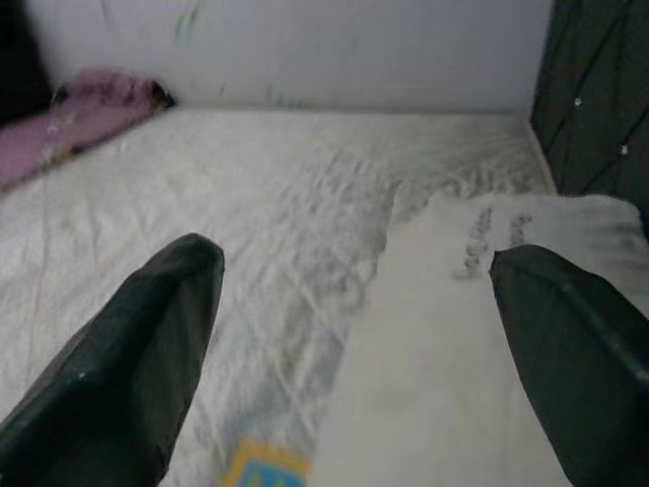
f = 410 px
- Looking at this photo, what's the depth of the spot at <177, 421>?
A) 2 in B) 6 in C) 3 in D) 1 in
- C
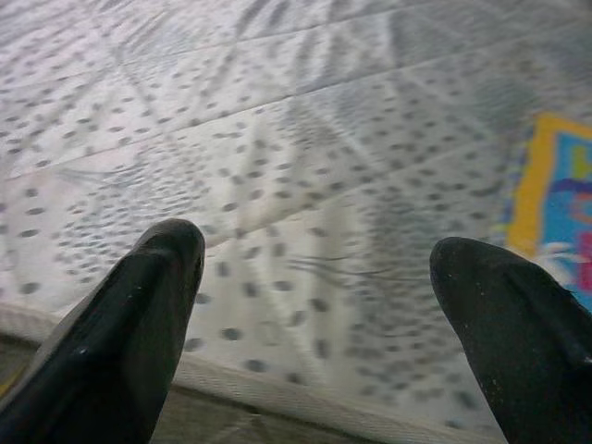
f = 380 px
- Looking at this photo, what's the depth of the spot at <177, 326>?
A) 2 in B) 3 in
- B
